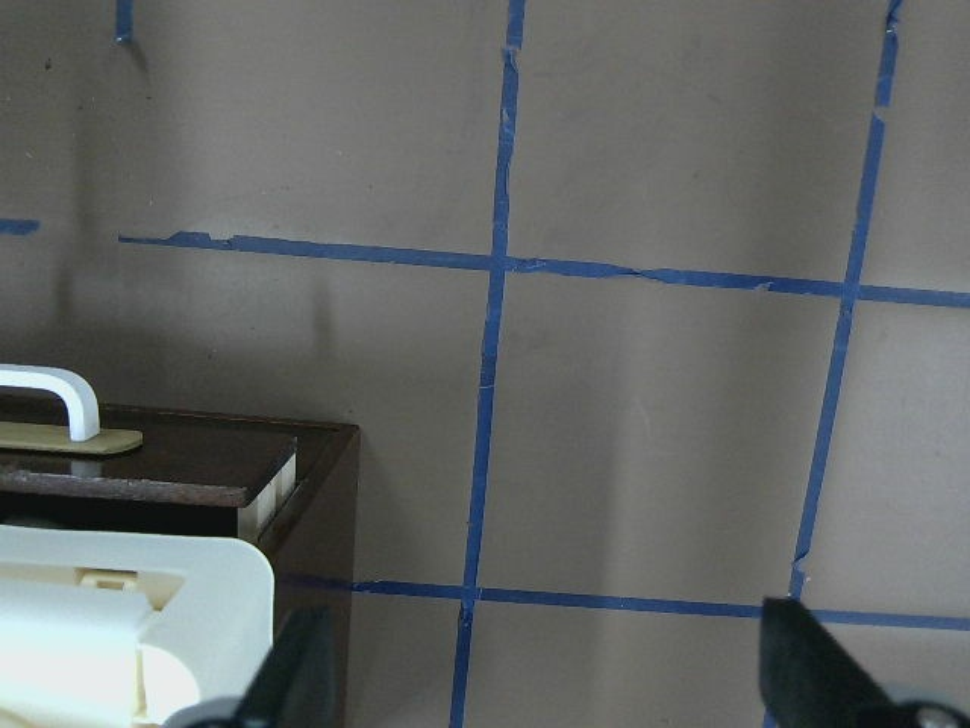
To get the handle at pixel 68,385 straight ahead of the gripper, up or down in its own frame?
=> up
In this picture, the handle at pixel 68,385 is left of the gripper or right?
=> left
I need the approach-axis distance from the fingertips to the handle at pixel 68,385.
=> 19.9cm
